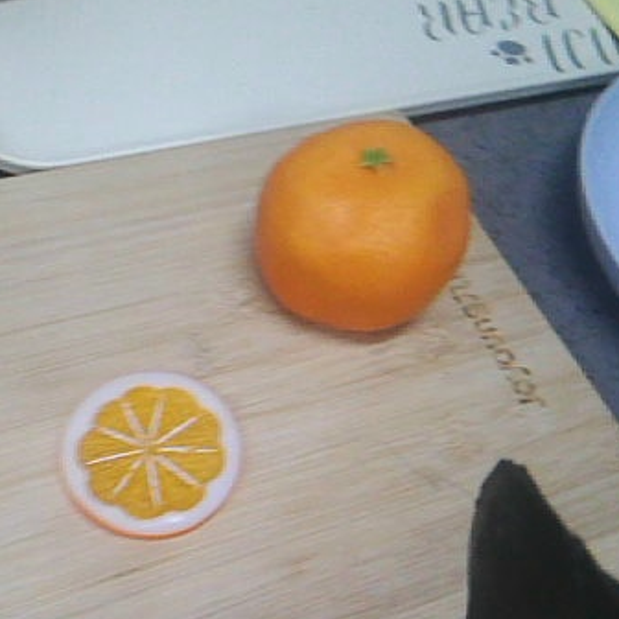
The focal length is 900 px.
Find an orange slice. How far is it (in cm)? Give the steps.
Location: (151, 441)
Edge pixels: (61, 455), (240, 455)
Span in the image = 240 − 61 = 179 px
Physical span ≈ 5.6 cm
Distance = focal length × physical span ÷ span in the image = 900 × 5.6 ÷ 179 = 28.2 cm
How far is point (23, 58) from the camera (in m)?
0.409
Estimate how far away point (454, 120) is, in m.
0.420
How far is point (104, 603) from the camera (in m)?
0.258
